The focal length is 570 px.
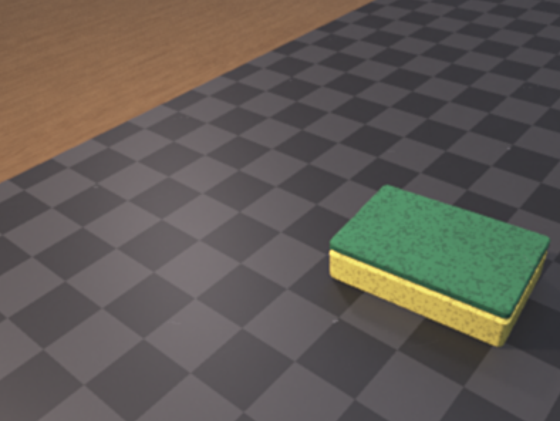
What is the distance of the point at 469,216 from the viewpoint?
30.4 cm

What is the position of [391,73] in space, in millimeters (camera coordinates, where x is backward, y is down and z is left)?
(-519, -123, -101)

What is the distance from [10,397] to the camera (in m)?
0.264

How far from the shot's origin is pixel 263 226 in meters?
0.352

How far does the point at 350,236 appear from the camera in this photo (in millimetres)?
298

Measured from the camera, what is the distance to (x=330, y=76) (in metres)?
0.522

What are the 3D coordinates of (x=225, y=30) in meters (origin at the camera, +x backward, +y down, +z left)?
(-2.829, -0.864, 0.260)

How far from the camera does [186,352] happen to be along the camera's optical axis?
0.909 ft

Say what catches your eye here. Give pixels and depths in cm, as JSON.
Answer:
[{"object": "sponge", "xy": [441, 262], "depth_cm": 27.7}]

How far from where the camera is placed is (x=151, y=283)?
0.319m

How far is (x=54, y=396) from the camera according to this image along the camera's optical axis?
0.861ft
